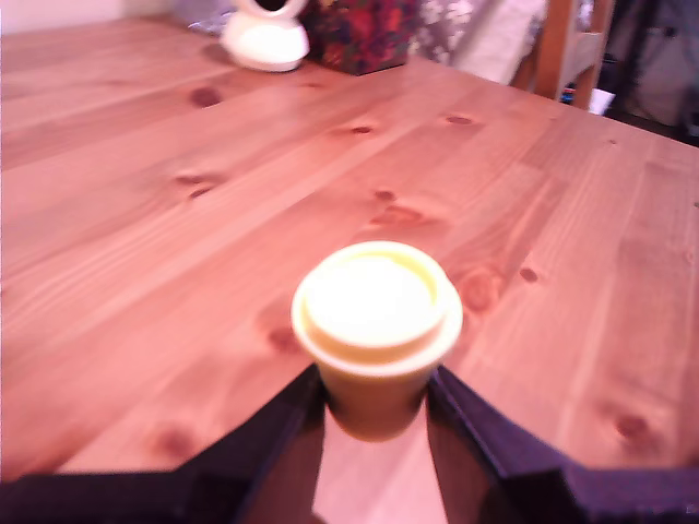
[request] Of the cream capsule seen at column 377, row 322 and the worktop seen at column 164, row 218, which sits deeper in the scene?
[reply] the worktop
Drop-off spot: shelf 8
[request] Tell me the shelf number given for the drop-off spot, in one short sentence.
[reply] The drop-off spot is shelf 8.
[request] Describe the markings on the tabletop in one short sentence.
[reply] The tabletop has wood grain with scattered dark knots.
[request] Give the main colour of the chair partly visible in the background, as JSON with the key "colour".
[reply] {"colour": "brown"}
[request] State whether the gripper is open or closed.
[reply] Closed around an object
